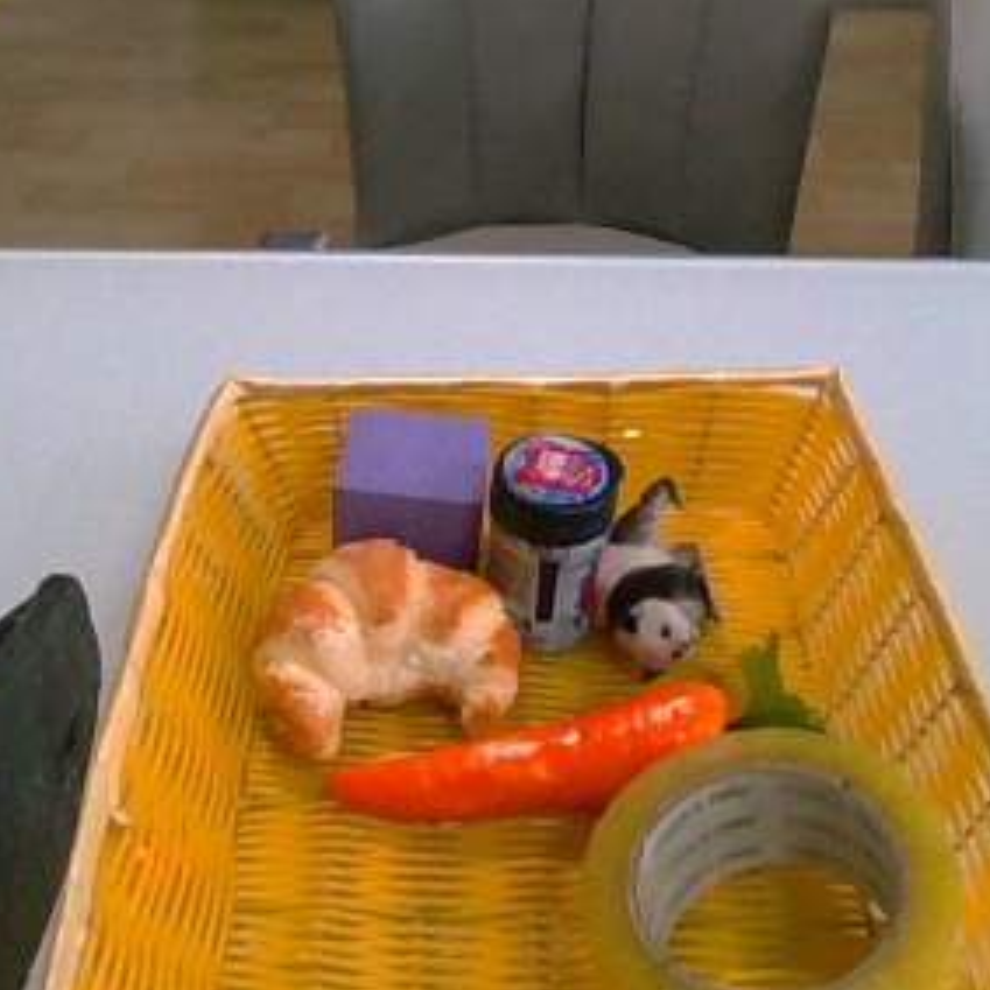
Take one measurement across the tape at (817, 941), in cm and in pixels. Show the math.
True size ~ 10.1 cm
Edge pixels: (592, 941), (960, 941)
Size in the image = 960 - 592 = 368 px
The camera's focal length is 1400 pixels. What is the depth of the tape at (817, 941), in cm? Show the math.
Depth = focal length * true size / size in the image = 1400 * 10.1 / 368 = 38.4 cm
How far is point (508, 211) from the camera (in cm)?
139.5
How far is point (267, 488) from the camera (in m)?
0.597
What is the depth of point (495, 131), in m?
1.341
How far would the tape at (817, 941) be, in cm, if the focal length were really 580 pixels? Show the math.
Depth = focal length * true size / size in the image = 580 * 10.1 / 368 = 15.9 cm
